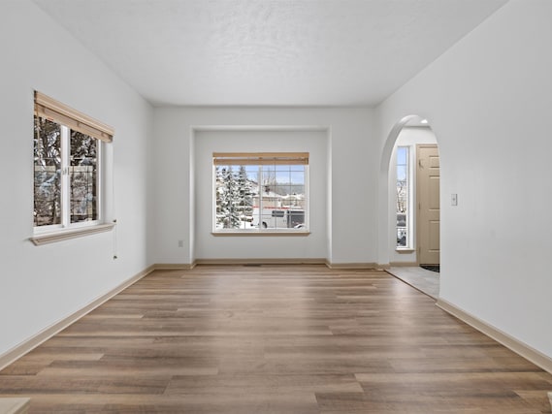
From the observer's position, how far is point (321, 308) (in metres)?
3.55

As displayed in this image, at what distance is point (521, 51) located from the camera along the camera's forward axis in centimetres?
258

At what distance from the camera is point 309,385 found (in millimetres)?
2065

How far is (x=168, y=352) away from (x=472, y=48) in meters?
3.71

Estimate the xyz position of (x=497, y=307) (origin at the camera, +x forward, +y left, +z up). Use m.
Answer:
(2.85, -1.84, -0.84)

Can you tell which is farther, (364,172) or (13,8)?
(364,172)

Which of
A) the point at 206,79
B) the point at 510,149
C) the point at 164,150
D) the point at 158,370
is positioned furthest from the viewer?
the point at 164,150

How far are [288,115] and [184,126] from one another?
1.76 m

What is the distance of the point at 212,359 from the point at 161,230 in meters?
3.53

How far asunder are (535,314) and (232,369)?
2187 mm

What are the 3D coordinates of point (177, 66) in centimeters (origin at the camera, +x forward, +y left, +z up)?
(381, 115, 163)

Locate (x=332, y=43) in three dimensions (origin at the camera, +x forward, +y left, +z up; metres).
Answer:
(3.32, -0.55, 1.62)

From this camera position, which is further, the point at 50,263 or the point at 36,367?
the point at 50,263

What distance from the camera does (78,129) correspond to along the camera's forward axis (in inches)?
125

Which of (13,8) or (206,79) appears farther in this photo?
(206,79)

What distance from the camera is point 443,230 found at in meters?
3.68

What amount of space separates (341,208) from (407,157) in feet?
5.37

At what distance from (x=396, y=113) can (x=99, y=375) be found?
4642mm

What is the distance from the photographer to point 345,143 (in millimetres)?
5736

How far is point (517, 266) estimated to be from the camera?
2.63m

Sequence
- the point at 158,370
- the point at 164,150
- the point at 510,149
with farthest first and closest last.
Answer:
the point at 164,150, the point at 510,149, the point at 158,370

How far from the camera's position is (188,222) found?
18.2 feet

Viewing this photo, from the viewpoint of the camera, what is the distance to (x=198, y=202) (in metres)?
6.04
